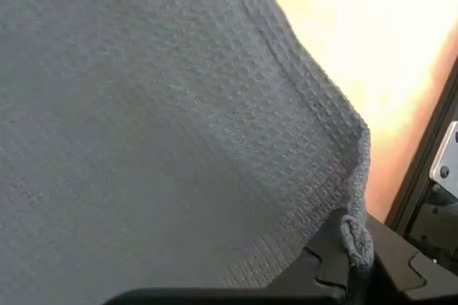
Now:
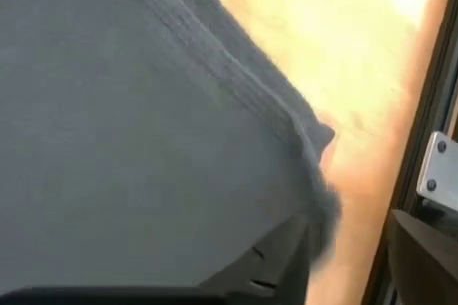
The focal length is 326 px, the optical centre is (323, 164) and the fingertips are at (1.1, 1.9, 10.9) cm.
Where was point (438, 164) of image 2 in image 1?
[453, 152]
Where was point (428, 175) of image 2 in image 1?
[443, 160]
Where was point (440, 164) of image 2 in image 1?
[455, 153]
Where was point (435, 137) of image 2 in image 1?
[454, 126]
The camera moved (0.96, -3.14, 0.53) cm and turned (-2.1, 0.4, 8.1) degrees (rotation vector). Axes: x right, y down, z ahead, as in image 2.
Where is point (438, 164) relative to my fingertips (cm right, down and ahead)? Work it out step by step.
In image 1: (453, 152)
Lens distortion: small
Without the rotation = (453, 152) rotated by (2.1, -0.4, -8.1) degrees = (447, 122)
Disparity in y = 122 - 164 = -42 px
Pixels from centre = 122 - 164 = -42 px
Depth = (focal length * move down - pixels from centre * move ahead) / disparity = (326 * (-3.14) - (-42) * 0.53) / (-42) = (-1023.64 - (-22.26)) / (-42) = -1001.38 / (-42) = 23.8 cm
Right of the camera = (x - centre x) * depth / focal length = (438 - 323) * 23.8 / 326 = 8.4 cm
Down from the camera = (y - centre y) * depth / focal length = (164 - 164) * 23.8 / 326 = 0.0 cm
From the fingertips = (right, down, depth) - fingertips = (8.4, 0.0, 23.8) - (1.1, 1.9, 10.9) = (7.3, -1.9, 12.9) cm
Would closing now pinch that exact spot? no
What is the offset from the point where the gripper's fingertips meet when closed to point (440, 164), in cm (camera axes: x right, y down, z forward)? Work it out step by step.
In image 1: (455, 153)
Lens distortion: small
Without the rotation = (455, 153) rotated by (2.1, -0.4, -8.1) degrees = (449, 123)
Disparity in y = 123 - 164 = -41 px
Pixels from centre = 123 - 164 = -41 px
Depth = (focal length * move down - pixels from centre * move ahead) / disparity = (326 * (-3.14) - (-41) * 0.53) / (-41) = (-1023.64 - (-21.73)) / (-41) = -1001.91 / (-41) = 24.4 cm
Right of the camera = (x - centre x) * depth / focal length = (440 - 323) * 24.4 / 326 = 8.8 cm
Down from the camera = (y - centre y) * depth / focal length = (164 - 164) * 24.4 / 326 = 0.0 cm
From the fingertips = (right, down, depth) - fingertips = (8.8, 0.0, 24.4) - (1.1, 1.9, 10.9) = (7.7, -1.9, 13.5) cm
Would closing now pinch that exact spot? no
